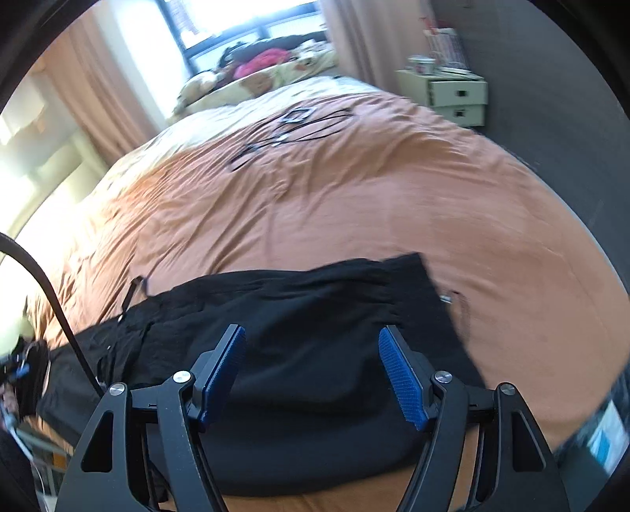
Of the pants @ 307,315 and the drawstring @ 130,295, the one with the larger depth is the drawstring.
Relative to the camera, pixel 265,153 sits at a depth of 515 mm.
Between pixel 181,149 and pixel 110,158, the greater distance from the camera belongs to pixel 110,158.
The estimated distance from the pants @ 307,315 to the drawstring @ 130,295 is 375 mm.
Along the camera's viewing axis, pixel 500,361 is 168 mm out.
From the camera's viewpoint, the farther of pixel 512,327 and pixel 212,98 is pixel 212,98.
